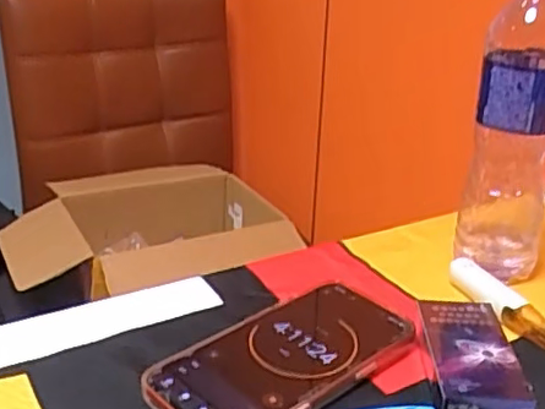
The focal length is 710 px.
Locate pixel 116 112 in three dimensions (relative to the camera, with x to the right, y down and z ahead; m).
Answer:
(-0.276, -0.164, 1.272)

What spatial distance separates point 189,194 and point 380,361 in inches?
30.60

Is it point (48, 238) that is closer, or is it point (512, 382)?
point (512, 382)

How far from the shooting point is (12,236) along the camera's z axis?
1016 mm

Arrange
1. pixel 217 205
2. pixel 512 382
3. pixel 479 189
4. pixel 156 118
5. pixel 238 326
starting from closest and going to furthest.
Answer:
pixel 512 382, pixel 238 326, pixel 479 189, pixel 217 205, pixel 156 118

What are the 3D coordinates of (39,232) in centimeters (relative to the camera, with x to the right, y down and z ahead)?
(-32.8, 3.9, 101.3)

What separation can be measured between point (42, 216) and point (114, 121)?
29.6 centimetres

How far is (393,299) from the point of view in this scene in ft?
1.71

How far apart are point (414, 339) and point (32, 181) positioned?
991 mm

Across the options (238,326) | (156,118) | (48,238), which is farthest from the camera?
(156,118)

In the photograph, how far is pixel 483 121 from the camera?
0.50m

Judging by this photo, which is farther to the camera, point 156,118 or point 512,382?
point 156,118

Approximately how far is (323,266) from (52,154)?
2.729 feet

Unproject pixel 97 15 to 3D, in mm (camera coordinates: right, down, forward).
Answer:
(-299, -324, 1223)

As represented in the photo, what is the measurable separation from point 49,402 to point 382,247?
30.2cm

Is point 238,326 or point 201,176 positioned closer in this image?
point 238,326

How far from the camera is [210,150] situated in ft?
4.48

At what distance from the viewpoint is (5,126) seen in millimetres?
1269

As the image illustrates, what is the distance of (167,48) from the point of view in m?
1.30

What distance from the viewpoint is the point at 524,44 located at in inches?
19.57

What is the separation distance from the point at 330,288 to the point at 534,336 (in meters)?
0.14

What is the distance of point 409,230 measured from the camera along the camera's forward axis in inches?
24.38

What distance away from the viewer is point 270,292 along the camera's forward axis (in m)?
0.52
